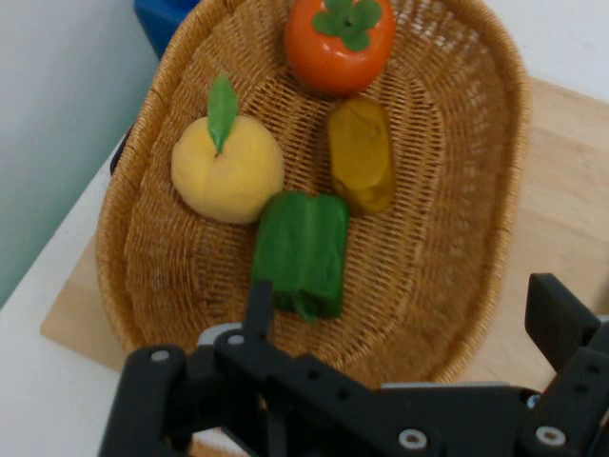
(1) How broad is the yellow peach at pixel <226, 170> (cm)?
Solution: about 7.9 centimeters
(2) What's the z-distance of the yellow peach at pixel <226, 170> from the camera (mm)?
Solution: about 392 millimeters
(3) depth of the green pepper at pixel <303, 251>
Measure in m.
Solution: about 0.375 meters
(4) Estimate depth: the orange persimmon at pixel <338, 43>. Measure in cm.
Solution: about 42.9 centimeters
